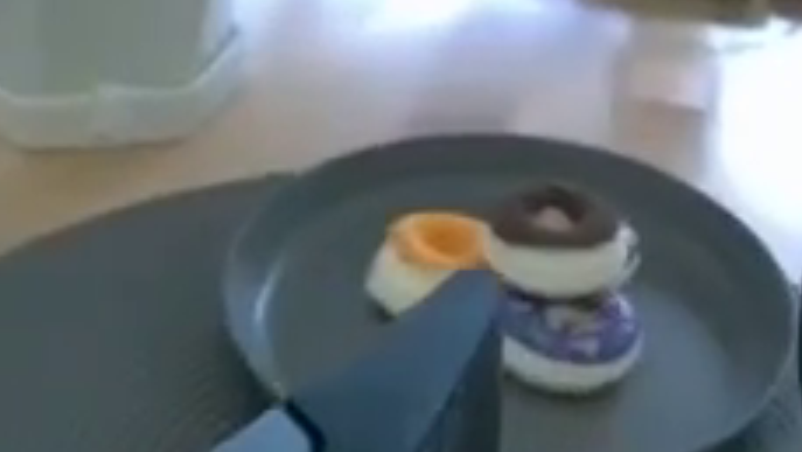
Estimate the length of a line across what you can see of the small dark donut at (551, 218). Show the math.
Real size ≈ 4.4 cm
Opposite edges: (492, 215), (618, 215)
Size in the image = 618 - 492 = 126 px
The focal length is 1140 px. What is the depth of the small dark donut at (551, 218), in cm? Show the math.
Depth = focal length · real size / size in the image = 1140 · 4.4 / 126 = 39.8 cm
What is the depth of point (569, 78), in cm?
58.8
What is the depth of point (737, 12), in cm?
69.6
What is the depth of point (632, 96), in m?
0.579
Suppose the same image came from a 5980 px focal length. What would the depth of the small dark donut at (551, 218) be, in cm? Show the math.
Depth = focal length · real size / size in the image = 5980 · 4.4 / 126 = 208.8 cm
